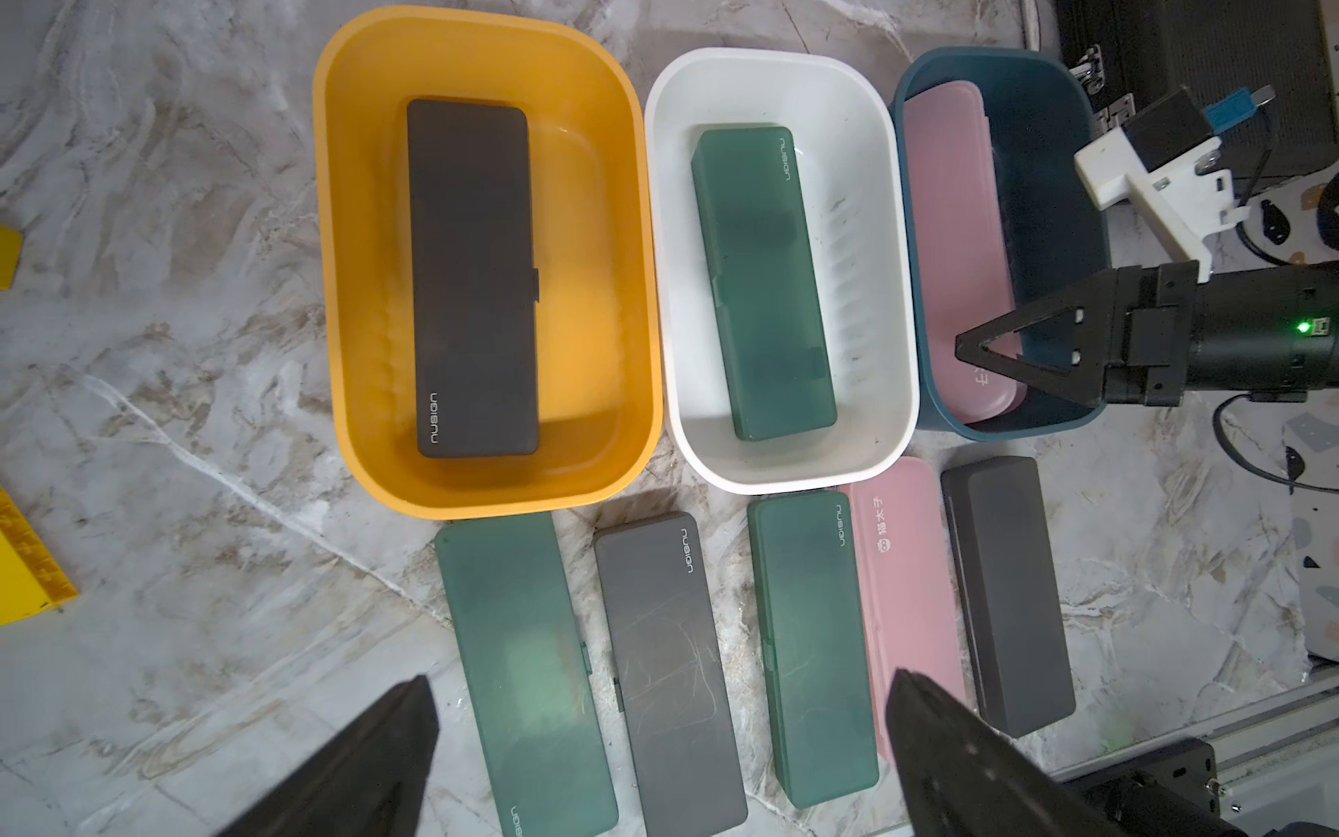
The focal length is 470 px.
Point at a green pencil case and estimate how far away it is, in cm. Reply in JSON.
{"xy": [523, 649], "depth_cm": 27.9}
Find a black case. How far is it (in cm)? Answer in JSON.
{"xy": [476, 283], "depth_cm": 27.1}
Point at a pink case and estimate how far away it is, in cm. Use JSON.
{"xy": [909, 602], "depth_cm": 34.3}
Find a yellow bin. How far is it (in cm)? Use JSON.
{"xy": [406, 54], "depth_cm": 24.8}
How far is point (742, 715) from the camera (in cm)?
33.3
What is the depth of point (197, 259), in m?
0.27
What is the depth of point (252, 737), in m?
0.27
